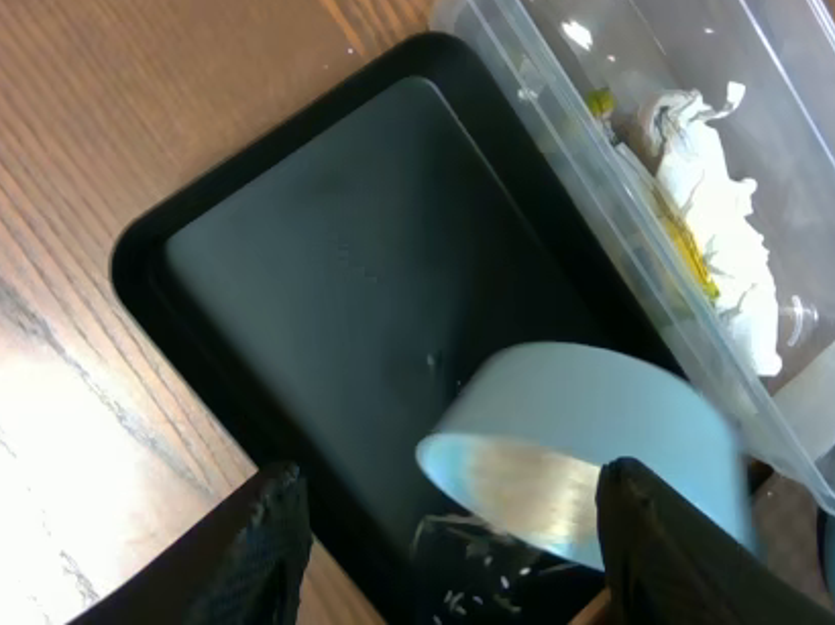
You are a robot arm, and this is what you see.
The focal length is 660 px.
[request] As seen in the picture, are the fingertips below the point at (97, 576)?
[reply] No.
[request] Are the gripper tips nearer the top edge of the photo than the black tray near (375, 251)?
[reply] No.
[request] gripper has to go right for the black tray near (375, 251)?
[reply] No.
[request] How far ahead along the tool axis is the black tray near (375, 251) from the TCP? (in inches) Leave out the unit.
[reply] 9.0
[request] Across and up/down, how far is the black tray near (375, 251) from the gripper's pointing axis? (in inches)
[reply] 1.4 to the left, 2.7 down
